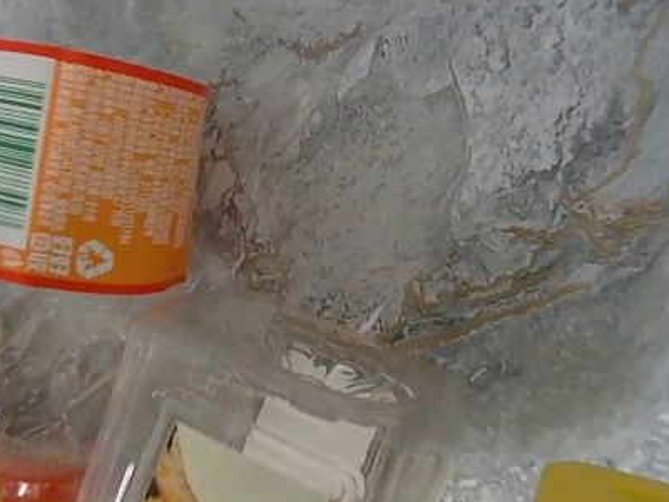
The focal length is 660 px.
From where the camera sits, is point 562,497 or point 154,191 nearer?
point 562,497

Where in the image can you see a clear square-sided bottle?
(276, 487)

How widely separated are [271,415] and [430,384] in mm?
58

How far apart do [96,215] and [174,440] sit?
4.1cm

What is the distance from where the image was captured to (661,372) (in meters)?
0.139

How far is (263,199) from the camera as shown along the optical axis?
0.157 meters

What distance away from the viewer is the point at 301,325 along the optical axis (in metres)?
0.155

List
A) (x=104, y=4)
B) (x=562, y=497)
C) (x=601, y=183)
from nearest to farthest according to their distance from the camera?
(x=562, y=497), (x=601, y=183), (x=104, y=4)

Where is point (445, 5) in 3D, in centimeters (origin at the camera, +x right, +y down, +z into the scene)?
(2.4, -5.4, 14.8)

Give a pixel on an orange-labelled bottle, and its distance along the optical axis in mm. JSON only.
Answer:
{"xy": [67, 161], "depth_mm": 106}

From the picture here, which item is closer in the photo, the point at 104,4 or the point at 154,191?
the point at 154,191

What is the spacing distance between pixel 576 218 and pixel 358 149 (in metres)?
0.049

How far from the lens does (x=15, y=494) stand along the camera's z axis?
0.428ft

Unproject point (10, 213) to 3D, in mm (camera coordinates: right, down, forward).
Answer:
(-56, -6, 107)

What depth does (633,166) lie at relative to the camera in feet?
0.460

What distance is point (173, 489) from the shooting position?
0.321 ft

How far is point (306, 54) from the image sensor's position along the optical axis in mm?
155

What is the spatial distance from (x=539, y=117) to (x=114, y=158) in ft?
0.292

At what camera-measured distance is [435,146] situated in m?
0.149
